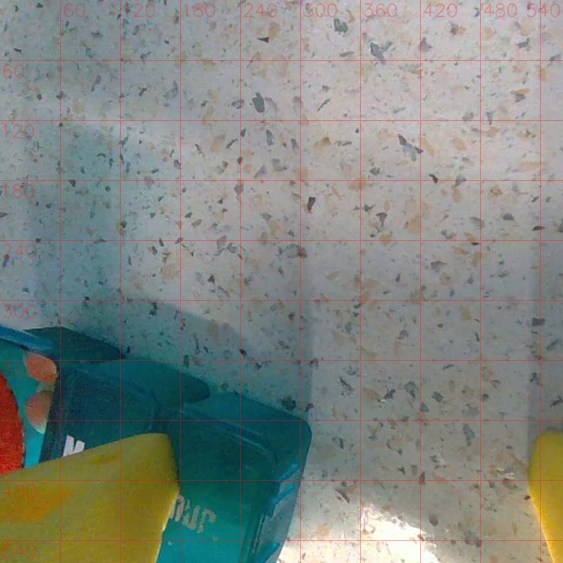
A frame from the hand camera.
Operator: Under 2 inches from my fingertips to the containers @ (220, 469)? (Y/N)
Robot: Y.
